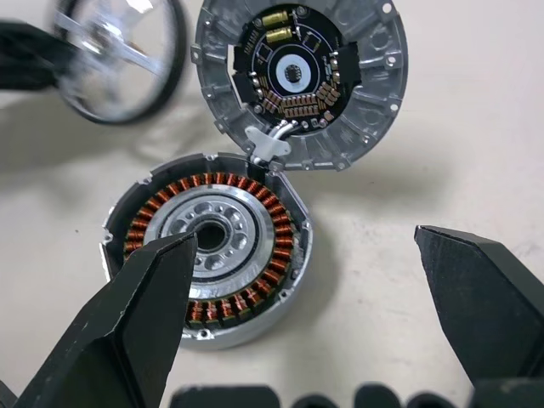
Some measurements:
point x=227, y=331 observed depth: 13 cm
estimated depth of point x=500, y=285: 7 cm
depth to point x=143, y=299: 6 cm
